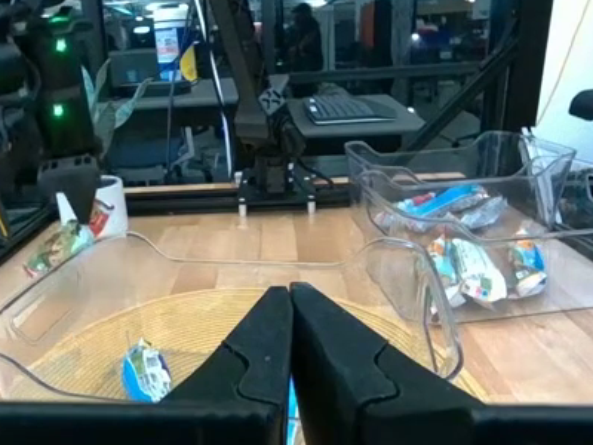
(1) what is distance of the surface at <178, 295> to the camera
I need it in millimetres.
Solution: That's 504 mm.
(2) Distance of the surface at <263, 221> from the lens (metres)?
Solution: Depth: 0.729 m.
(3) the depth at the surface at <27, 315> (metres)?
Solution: 0.472 m from the camera.
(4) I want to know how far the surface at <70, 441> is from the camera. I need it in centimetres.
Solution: The depth is 3.4 cm.
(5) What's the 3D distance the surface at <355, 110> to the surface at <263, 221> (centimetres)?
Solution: Best guess: 60.4 cm.
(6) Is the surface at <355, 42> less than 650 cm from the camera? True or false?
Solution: True
